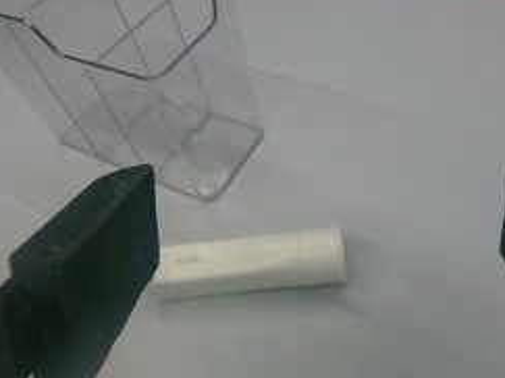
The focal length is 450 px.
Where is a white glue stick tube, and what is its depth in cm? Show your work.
Position in the image: (287, 260)
Endpoints: (242, 238), (248, 290)
Apparent span = √((248 − 242)² + (290 − 238)²) = 52 px
Actual span ≈ 2.2 cm
Distance = focal length × actual span ÷ apparent span = 450 × 2.2 ÷ 52 = 19.0 cm
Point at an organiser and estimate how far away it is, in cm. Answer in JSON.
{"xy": [107, 28], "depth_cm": 25.0}
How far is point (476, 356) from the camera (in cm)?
17.6
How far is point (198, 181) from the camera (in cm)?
23.0
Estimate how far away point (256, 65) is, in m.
0.313
